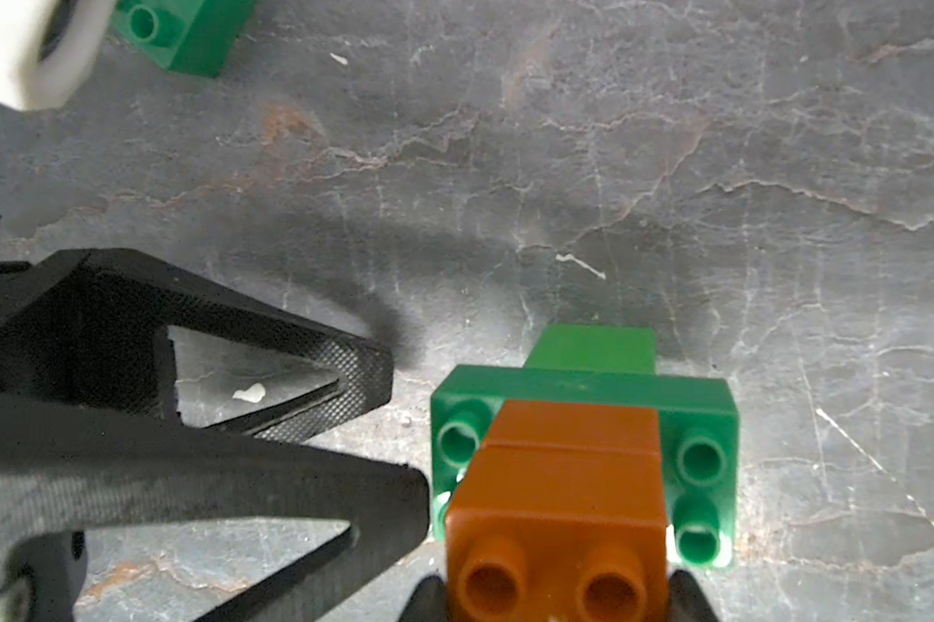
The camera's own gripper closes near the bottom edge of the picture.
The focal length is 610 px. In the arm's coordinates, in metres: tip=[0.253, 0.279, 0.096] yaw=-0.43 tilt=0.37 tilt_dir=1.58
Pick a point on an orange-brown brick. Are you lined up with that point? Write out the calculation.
Orange-brown brick: pixel (558, 519)
Spot straight below the gripper: (559, 602)
Gap right in the picture: about 0.001 m
Gap up in the picture: about 0.017 m
Picture right, in the arm's axes = (cos(yaw), sin(yaw)) = (cos(-0.43), sin(-0.43)) = (0.909, -0.417)
Picture up, in the arm's axes = (-sin(yaw), cos(yaw)) = (0.417, 0.909)
Move = gap right * picture right + gap up * picture up = 0.001 * (0.909, -0.417) + 0.017 * (0.417, 0.909) = (0.008, 0.015) m
Target = tip + move = (0.253, 0.279) + (0.008, 0.015) = (0.261, 0.294) m
Distance to move = sqrt(0.008^2 + 0.015^2) = 0.017 m
Lined up (within 0.02 m)? 0.017 < 0.02, so yes
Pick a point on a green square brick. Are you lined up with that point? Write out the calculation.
Green square brick: pixel (697, 409)
Spot straight below the gripper: (559, 602)
Gap right in the picture: about 0.023 m
Gap up in the picture: about 0.018 m
Picture right, in the arm's axes = (cos(yaw), sin(yaw)) = (cos(-0.43), sin(-0.43)) = (0.909, -0.417)
Picture up, in the arm's axes = (-sin(yaw), cos(yaw)) = (0.417, 0.909)
Move = gap right * picture right + gap up * picture up = 0.023 * (0.909, -0.417) + 0.018 * (0.417, 0.909) = (0.028, 0.007) m
Target = tip + move = (0.253, 0.279) + (0.028, 0.007) = (0.281, 0.286) m
Distance to move = sqrt(0.028^2 + 0.007^2) = 0.029 m
Lined up (within 0.02 m)? 0.029 >= 0.02, so no
